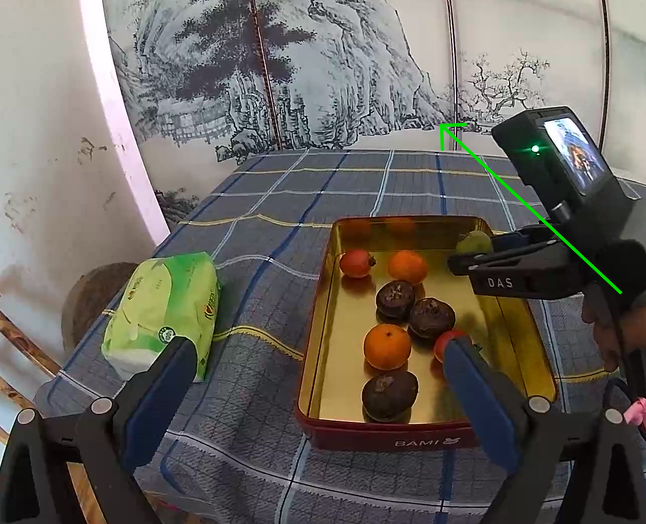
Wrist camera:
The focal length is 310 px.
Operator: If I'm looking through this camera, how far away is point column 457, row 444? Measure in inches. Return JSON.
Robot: {"result_in": 6.7}
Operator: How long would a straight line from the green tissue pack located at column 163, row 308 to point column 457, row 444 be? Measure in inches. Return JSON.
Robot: {"result_in": 10.2}
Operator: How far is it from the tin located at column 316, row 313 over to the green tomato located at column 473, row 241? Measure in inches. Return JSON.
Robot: {"result_in": 6.0}
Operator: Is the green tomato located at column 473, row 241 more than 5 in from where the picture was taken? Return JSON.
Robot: {"result": true}
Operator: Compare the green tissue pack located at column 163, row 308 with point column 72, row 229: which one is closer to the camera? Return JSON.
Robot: {"result": "green tissue pack located at column 163, row 308"}
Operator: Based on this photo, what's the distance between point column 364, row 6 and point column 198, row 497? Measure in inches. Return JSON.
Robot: {"result_in": 35.8}
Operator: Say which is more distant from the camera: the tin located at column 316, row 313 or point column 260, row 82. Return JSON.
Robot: {"result": "point column 260, row 82"}
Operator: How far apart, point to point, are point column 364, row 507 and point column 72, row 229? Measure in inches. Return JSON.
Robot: {"result_in": 39.1}
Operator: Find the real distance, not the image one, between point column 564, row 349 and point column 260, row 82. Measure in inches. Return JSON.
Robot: {"result_in": 33.3}
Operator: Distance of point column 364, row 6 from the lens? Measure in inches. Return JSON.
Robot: {"result_in": 22.1}
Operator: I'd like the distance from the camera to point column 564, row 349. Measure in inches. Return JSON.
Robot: {"result_in": 8.5}
